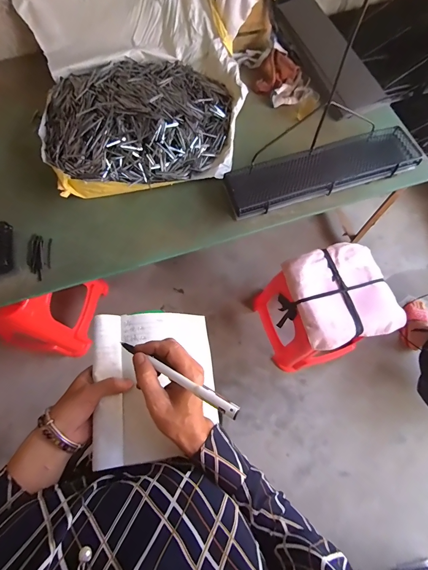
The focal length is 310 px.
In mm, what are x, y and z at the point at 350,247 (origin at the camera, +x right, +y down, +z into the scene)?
(484, -132, 1085)

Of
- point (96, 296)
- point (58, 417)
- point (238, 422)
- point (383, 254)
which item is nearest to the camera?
point (58, 417)

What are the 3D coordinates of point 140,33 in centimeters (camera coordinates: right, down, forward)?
(-28.1, -96.7, 117.9)

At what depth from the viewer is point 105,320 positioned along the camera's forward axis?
44.9cm

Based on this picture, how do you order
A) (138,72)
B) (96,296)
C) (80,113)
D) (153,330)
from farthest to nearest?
(96,296) > (138,72) > (80,113) > (153,330)

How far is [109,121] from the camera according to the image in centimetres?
94.6

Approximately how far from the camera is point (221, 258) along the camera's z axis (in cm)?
159.7

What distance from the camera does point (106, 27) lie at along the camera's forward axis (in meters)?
1.182

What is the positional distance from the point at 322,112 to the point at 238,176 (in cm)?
29.9

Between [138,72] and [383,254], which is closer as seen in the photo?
[138,72]

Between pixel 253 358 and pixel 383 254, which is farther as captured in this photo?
pixel 383 254

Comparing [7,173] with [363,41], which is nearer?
[7,173]

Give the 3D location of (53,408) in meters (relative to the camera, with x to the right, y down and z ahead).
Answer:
(-0.198, 0.153, 0.379)

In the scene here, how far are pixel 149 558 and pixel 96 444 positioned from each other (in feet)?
0.537

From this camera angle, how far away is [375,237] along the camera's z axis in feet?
5.207

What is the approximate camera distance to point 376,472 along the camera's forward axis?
1.369 m

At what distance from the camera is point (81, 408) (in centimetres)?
37.5

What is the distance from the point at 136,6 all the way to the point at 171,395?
1439mm

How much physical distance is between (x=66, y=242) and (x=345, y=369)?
143.8 centimetres

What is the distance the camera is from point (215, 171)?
3.337 feet

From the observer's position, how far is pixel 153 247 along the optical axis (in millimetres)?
979

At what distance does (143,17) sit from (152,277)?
1052mm

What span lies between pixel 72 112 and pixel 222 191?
54.1 centimetres
